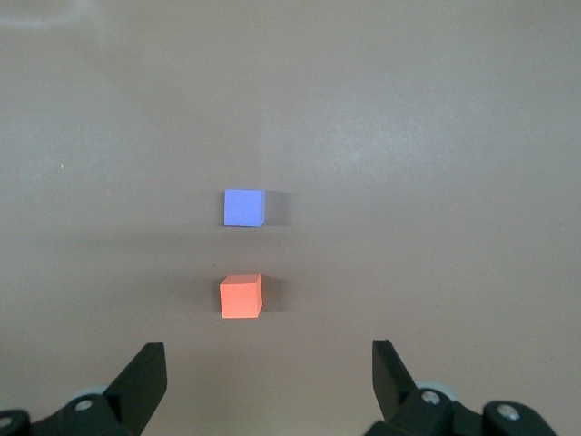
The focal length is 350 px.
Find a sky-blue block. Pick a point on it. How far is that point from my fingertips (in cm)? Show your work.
Where the fingertips would meet: pixel (269, 347), depth ≈ 16.4 cm
Sky-blue block: pixel (242, 203), depth ≈ 58.2 cm
Forward = object depth − fingertip depth = 58.2 − 16.4 = 41.8 cm
Right of the fingertips ≈ -7.2 cm
Down from the fingertips ≈ -8.5 cm
Distance = √(forward² + right² + down²) = √(41.8² + (-7.2)² + (-8.5)²) = 43.3 cm
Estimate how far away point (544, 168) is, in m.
0.609
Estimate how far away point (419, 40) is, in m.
0.595
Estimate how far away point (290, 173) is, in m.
0.633
